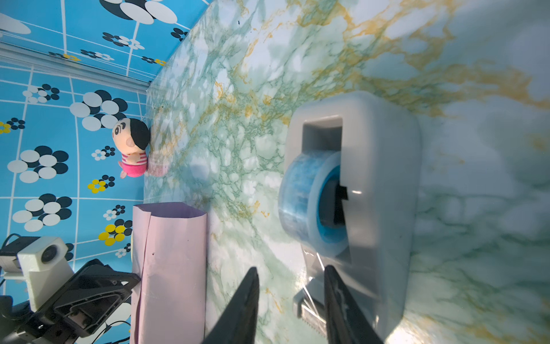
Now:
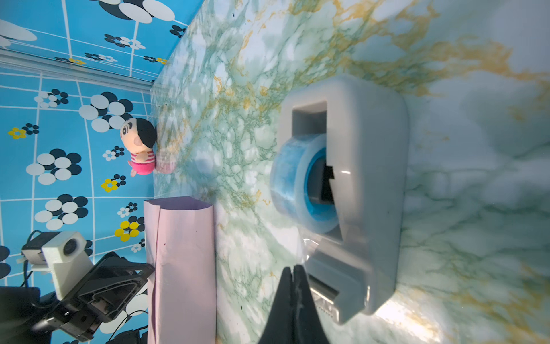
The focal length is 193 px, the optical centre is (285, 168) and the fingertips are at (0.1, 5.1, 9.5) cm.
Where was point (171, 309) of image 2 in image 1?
[156, 324]
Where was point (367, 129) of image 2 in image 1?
[383, 149]
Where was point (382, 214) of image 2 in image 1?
[394, 238]
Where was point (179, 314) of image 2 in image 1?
[165, 329]
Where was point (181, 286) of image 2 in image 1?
[168, 299]
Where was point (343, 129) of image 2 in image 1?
[359, 148]
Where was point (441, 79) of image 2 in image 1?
[456, 101]
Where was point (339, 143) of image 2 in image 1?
[355, 163]
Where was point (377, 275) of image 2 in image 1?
[387, 302]
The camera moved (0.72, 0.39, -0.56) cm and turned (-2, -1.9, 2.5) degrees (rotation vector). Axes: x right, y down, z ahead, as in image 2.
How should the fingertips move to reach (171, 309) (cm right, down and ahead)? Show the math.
In image 1: (156, 324)
Lens distortion: small
With the camera's turn undone = (156, 324) rotated by (2, 1.9, -2.5) degrees = (175, 315)
Shift in y = 315 − 309 = 6 px, too small to triangulate
Depth ≈ 26.2 cm
Right of the camera ≈ -15.6 cm
Down from the camera ≈ 17.9 cm
From the fingertips = (right, down, depth) − fingertips = (-15.6, 17.9, 26.2) − (0.1, 5.1, 9.5) = (-15.7, 12.8, 16.7) cm
Would closing now pinch that exact spot? no
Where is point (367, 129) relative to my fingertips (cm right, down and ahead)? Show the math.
In image 1: (383, 149)
Lens distortion: small
With the camera's turn undone = (383, 149) rotated by (2, 1.9, -2.5) degrees = (391, 137)
Shift in x = 391 − 367 = 24 px
Pixels from centre = 391 − 285 = 106 px
Depth = (focal length × move right − pixels from centre × move ahead) ÷ shift = (193 × 0.72 − 106 × (-0.56)) ÷ 24 = (138.96 − (-59.36)) ÷ 24 = 198.32 ÷ 24 = 8.3 cm
Right of the camera = (x − centre x) × depth ÷ focal length = (367 − 285) × 8.3 ÷ 193 = 3.5 cm
Down from the camera = (y − centre y) × depth ÷ focal length = (129 − 168) × 8.3 ÷ 193 = -1.7 cm
From the fingertips = (right, down, depth) − fingertips = (3.5, -1.7, 8.3) − (0.1, 5.1, 9.5) = (3.4, -6.8, -1.2) cm
Would closing now pinch that exact spot? no
